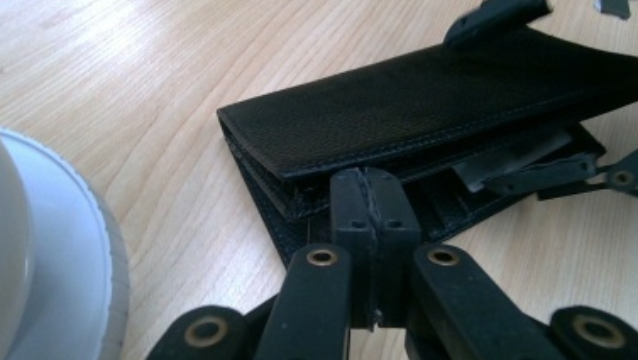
Question: Find the distance between the point at 176,247 and the camera.
Answer: 154 mm or so.

Question: Find the distance between the point at 354,198 and the camera.
Answer: 89 mm or so.

Question: Find the distance between the point at 122,124 and the camera.
Answer: 180 mm or so.

Question: Find the distance between the point at 104,178 and the camera.
Answer: 165 mm or so.

